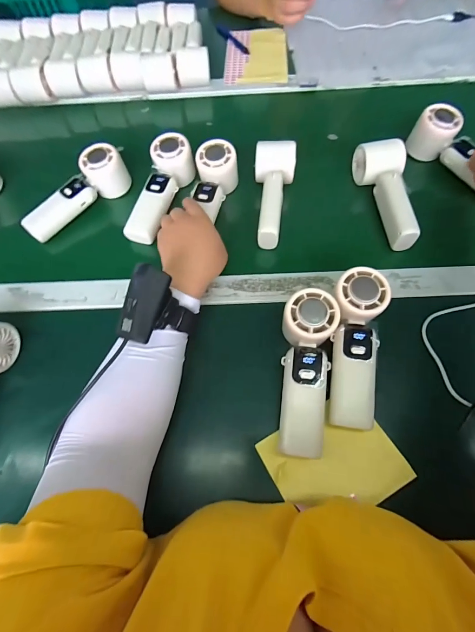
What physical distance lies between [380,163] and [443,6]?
608 millimetres

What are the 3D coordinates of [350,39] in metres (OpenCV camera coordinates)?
(0.231, -0.566, 0.635)

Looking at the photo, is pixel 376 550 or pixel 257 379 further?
pixel 257 379

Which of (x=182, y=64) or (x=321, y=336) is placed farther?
(x=182, y=64)

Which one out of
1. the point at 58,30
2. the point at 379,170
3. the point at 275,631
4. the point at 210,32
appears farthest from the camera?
the point at 210,32

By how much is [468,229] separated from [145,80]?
582 mm

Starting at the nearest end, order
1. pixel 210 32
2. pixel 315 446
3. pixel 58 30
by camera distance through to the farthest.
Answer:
pixel 315 446 < pixel 58 30 < pixel 210 32

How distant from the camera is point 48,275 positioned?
588 millimetres

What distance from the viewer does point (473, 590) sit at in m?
0.165

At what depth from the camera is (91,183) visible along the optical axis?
0.452 meters

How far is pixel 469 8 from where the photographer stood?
2.221ft

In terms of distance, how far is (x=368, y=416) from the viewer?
0.994 feet

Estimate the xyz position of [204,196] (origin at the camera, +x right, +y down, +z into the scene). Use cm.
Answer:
(-4.5, -16.4, 42.5)

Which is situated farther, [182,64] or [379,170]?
[182,64]

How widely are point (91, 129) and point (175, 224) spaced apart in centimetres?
43.7

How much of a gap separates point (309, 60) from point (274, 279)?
51.0 cm

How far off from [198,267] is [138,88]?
44.5 cm

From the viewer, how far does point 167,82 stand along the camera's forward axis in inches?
22.01

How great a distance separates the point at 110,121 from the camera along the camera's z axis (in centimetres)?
62.6

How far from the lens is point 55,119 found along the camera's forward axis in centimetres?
61.5

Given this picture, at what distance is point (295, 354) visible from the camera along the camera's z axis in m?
0.317

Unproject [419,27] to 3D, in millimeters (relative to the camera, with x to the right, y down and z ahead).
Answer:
(364, -577, 621)

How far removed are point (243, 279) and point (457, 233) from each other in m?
0.316
